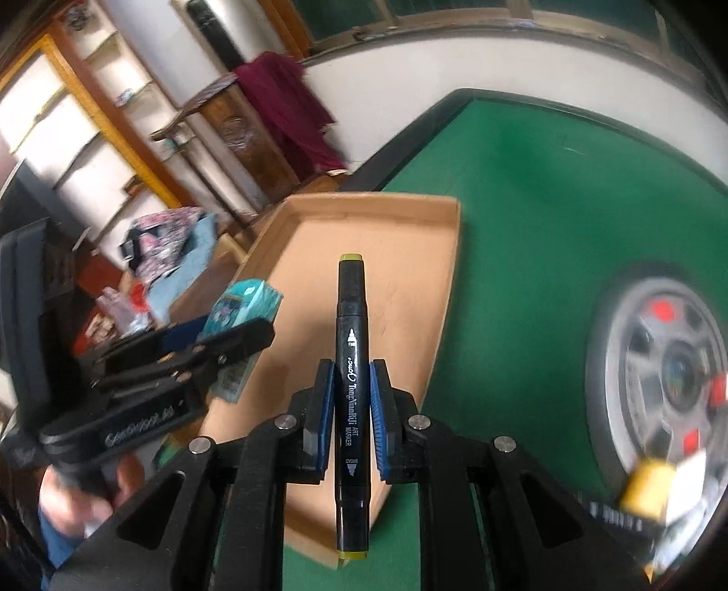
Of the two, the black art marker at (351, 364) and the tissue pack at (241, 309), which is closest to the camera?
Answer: the black art marker
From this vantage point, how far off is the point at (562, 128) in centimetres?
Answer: 27.8 cm
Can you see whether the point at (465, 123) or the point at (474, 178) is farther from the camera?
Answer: the point at (465, 123)
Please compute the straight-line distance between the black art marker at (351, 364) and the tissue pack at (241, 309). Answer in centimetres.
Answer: 7.9 cm
